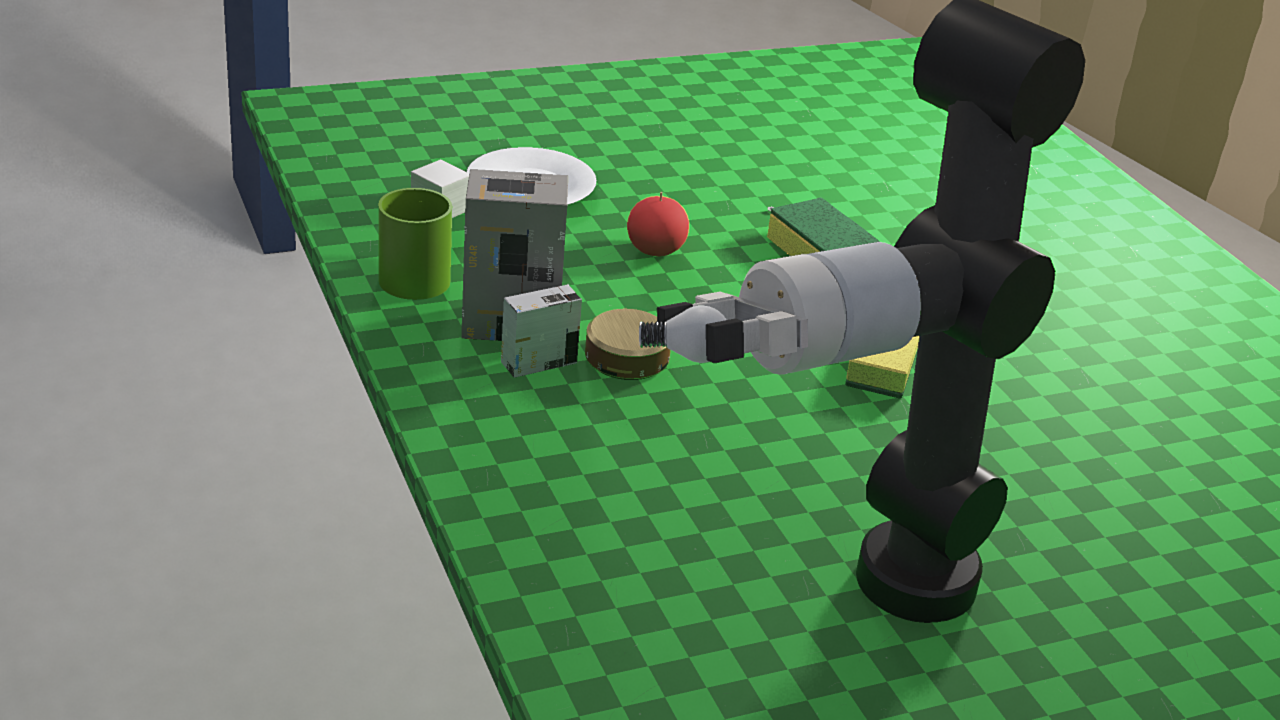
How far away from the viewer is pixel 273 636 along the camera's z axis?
2628 millimetres

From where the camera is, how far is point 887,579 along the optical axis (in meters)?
1.378

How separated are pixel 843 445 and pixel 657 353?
0.203m

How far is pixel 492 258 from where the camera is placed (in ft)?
5.371

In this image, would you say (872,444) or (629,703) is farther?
(872,444)

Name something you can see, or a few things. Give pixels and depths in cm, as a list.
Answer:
- sponge [814, 228]: 186.5 cm
- can [622, 346]: 163.6 cm

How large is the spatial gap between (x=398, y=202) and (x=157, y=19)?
10.261ft

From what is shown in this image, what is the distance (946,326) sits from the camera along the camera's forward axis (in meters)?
1.117

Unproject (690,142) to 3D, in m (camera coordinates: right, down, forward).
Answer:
(0.063, -0.273, 2.109)

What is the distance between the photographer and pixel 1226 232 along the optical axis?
13.327ft

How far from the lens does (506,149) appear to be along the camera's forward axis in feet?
6.616

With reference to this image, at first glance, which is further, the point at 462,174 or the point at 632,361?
the point at 462,174

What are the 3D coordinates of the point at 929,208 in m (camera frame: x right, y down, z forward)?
(0.198, -0.103, 1.146)

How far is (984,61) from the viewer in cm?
110.3

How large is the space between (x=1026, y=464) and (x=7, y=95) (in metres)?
3.271

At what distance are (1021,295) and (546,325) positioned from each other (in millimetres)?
613

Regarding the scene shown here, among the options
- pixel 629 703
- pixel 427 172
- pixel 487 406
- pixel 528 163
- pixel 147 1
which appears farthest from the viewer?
pixel 147 1

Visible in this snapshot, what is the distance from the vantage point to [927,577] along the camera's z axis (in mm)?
1382
